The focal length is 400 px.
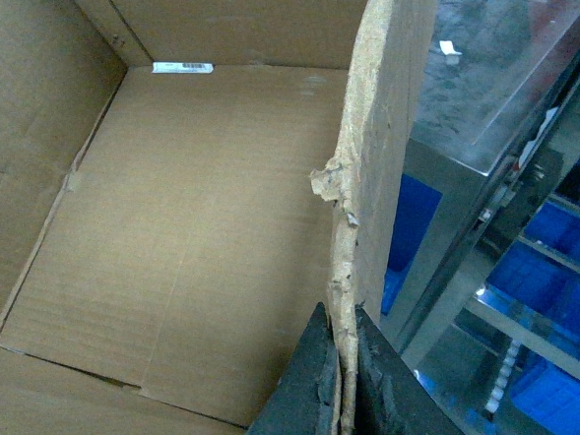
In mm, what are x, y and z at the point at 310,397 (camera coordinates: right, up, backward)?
(4, -31, -67)

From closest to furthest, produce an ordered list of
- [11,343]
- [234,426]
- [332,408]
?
1. [332,408]
2. [234,426]
3. [11,343]

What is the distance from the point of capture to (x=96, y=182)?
14.10 inches

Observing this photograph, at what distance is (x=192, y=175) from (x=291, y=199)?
3.63 inches

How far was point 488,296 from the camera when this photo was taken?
1.816ft

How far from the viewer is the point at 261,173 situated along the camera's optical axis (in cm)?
32.6

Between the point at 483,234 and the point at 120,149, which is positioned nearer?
the point at 120,149

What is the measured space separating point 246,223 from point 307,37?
0.529 feet

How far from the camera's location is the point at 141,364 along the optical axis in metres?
0.278

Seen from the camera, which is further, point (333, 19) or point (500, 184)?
point (500, 184)

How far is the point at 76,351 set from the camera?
292 millimetres

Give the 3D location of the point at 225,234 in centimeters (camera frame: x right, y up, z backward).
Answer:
(-5.0, -1.4, -30.9)

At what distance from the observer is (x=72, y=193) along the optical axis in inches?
14.07

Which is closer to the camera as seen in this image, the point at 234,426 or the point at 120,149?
the point at 234,426

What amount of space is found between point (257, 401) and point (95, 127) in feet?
0.962

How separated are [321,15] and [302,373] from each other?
292mm

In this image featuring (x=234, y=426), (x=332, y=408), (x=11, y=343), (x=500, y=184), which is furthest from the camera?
(x=500, y=184)

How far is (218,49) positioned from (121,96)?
11.1cm

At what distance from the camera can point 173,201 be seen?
1.090 ft

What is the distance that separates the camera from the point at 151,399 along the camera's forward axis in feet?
0.872

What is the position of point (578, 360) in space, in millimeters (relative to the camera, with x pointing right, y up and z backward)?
(377, -188, -498)

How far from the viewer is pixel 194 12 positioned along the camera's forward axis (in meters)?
0.330

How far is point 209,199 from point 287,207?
2.63 inches
